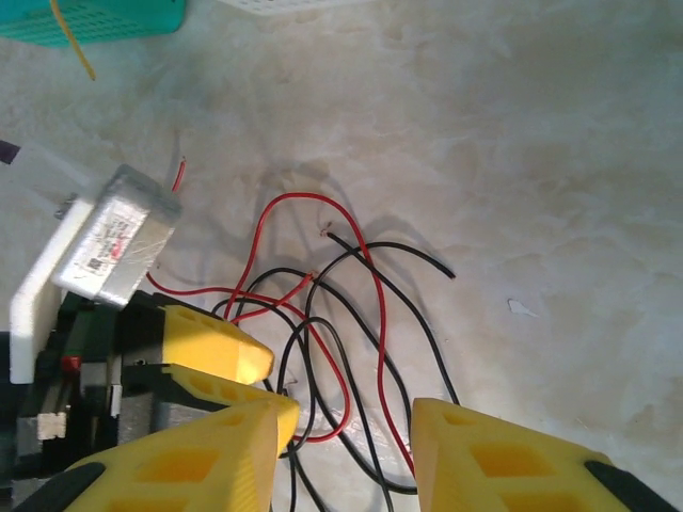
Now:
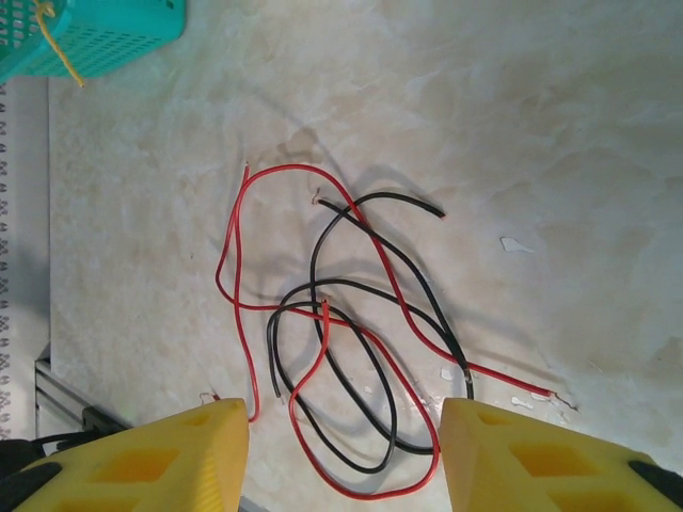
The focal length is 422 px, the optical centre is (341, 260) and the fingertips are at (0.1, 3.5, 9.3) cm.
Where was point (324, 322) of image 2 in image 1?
[313, 349]
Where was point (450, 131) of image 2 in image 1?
[471, 195]
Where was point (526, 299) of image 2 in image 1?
[526, 357]
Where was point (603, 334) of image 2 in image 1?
[591, 395]
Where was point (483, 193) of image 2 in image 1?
[496, 257]
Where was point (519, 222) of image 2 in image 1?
[527, 288]
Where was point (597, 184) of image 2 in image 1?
[599, 267]
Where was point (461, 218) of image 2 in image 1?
[472, 276]
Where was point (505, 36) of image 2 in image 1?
[532, 122]
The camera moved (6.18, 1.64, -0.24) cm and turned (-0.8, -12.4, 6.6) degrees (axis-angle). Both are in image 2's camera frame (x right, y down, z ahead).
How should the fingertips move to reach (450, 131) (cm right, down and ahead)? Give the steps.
In image 1: (471, 195)
Lens distortion: small
With the camera's turn undone = (471, 195) rotated by (0.8, 12.4, -6.6) degrees = (570, 161)
Shift in x = 570 − 450 = 120 px
Pixels from centre = 570 − 341 = 229 px
Depth = (focal length × move right − pixels from centre × move ahead) / shift = (422 × 6.18 − 229 × (-0.24)) / 120 = (2607.96 − (-54.96)) / 120 = 2662.92 / 120 = 22.2 cm
Right of the camera = (x − centre x) × depth / focal length = (450 − 341) × 22.2 / 422 = 5.7 cm
Down from the camera = (y − centre y) × depth / focal length = (131 − 260) × 22.2 / 422 = -6.8 cm
From the fingertips = (right, down, depth) − fingertips = (5.7, -6.8, 22.2) − (0.1, 3.5, 9.3) = (5.6, -10.3, 12.9) cm
If I closed now, would that point be between the fingertips? no
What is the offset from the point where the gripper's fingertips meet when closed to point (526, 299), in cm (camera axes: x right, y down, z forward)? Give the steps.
In image 1: (526, 357)
Lens distortion: small
With the camera's turn undone = (526, 357) rotated by (0.8, 12.4, -6.6) degrees = (659, 333)
Shift in x = 659 − 526 = 133 px
Pixels from centre = 659 − 341 = 318 px
Depth = (focal length × move right − pixels from centre × move ahead) / shift = (422 × 6.18 − 318 × (-0.24)) / 133 = (2607.96 − (-76.32)) / 133 = 2684.28 / 133 = 20.2 cm
Right of the camera = (x − centre x) × depth / focal length = (526 − 341) × 20.2 / 422 = 8.9 cm
Down from the camera = (y − centre y) × depth / focal length = (299 − 260) × 20.2 / 422 = 1.9 cm
From the fingertips = (right, down, depth) − fingertips = (8.9, 1.9, 20.2) − (0.1, 3.5, 9.3) = (8.8, -1.6, 10.9) cm
If I closed now, would that point be between the fingertips? no
